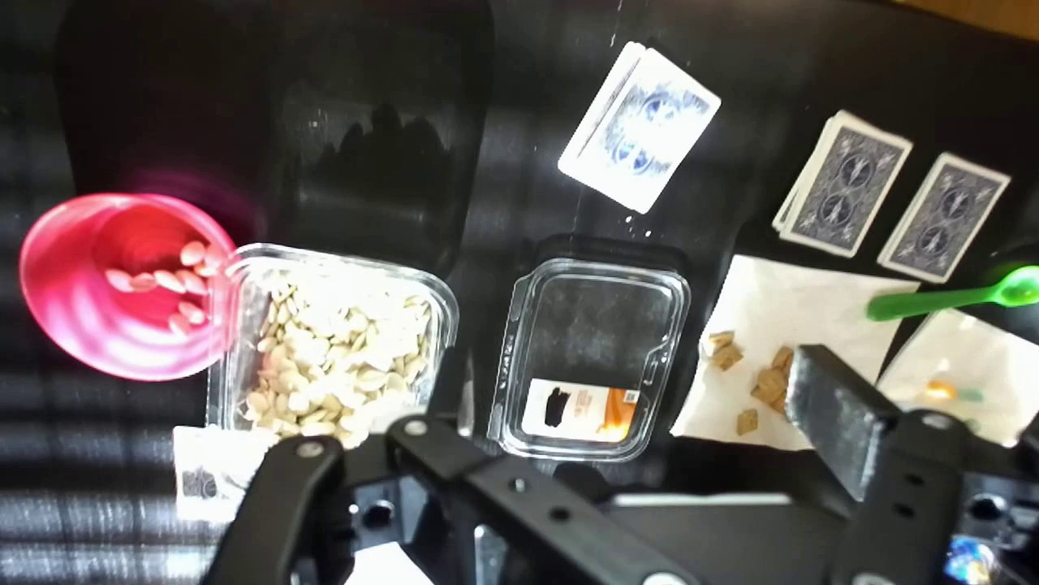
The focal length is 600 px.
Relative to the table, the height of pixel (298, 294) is 2.6 centimetres.
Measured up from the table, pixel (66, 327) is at 3.7 centimetres.
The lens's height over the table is 40.3 centimetres.
